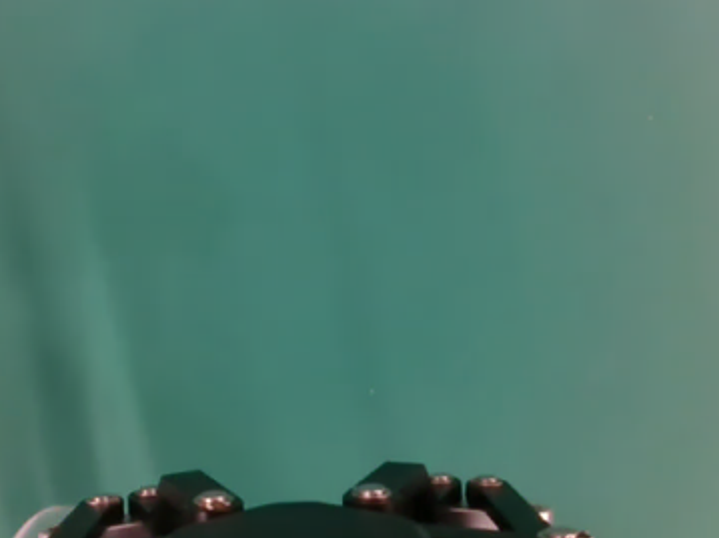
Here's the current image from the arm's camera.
Which of the two, point x=709, y=79 or point x=253, y=103, is further from the camera?
Answer:
Point x=709, y=79
So how far away from us is point x=473, y=349 in this picture?
Answer:
54.3 cm
Estimate the distance from the camera to point x=379, y=151.
Answer:
52.2 cm
How far into the scene is point x=163, y=111, counting from the camera?
Answer:
48.3 cm
What's the depth to point x=315, y=403?
Answer:
51.4 cm
Point x=379, y=151 to point x=473, y=349, how far?
Answer:
13.0 cm
Check whether the distance from the camera to point x=199, y=25 exceeds 25 cm.
Answer:
Yes
